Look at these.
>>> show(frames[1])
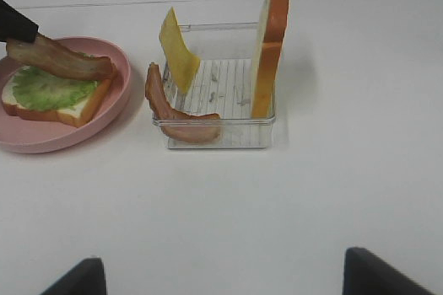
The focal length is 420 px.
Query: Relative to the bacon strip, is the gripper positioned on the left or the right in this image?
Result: right
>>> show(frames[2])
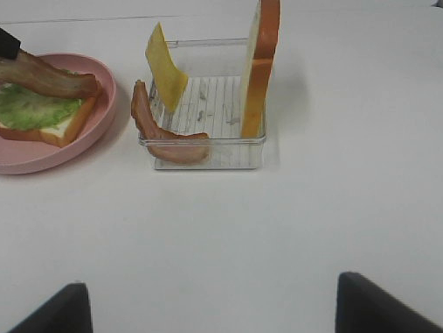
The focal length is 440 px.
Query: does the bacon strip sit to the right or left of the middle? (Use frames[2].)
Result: left
